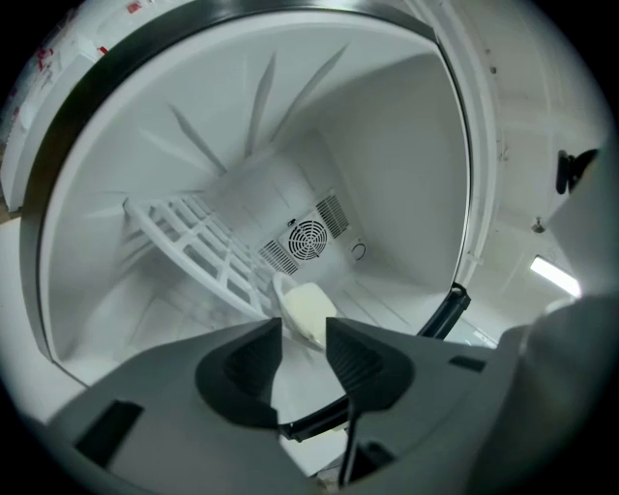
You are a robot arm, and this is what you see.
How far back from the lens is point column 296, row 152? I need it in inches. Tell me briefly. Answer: Point column 296, row 152 is at a depth of 8.5 in.
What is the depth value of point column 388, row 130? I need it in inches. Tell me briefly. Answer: Point column 388, row 130 lies at roughly 5.1 in from the camera.
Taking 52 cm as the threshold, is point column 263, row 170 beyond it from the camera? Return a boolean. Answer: False
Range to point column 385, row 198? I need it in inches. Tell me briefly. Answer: From where the picture was taken, point column 385, row 198 is about 8.6 in away.
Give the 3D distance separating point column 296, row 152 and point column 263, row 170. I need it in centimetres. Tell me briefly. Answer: Point column 296, row 152 and point column 263, row 170 sit about 6.3 cm from each other.
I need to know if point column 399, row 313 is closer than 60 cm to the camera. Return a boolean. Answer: True
